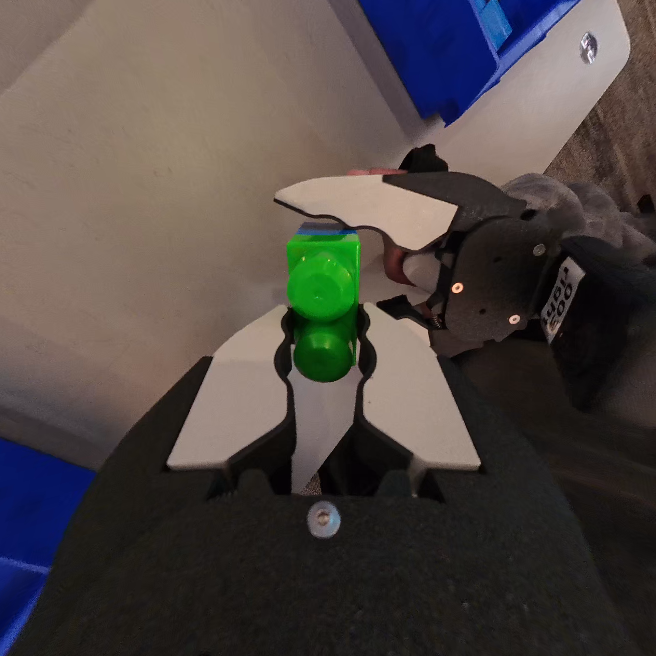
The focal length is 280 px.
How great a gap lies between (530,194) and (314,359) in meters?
0.225

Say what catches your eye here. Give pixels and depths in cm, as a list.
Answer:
- green two-stud block [321,298]: 10.5 cm
- blue bin [461,53]: 22.7 cm

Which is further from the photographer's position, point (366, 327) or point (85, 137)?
point (85, 137)

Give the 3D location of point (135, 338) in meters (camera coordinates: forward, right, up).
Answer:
(0.253, -0.177, -0.010)

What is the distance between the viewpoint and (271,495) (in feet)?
0.172

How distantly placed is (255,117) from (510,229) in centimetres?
24.6

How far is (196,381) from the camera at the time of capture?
83mm

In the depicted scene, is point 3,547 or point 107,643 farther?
point 3,547

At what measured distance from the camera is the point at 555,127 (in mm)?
372

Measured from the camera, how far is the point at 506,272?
0.149 m

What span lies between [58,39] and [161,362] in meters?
0.257

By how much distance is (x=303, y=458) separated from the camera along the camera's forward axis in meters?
0.331

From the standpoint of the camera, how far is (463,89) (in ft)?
0.812

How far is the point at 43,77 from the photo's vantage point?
0.205 m

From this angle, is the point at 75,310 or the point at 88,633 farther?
the point at 75,310

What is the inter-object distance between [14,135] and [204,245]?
0.146 m

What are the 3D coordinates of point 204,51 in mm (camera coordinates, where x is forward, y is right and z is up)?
(234, -105, 235)

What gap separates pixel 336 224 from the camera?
0.516 ft
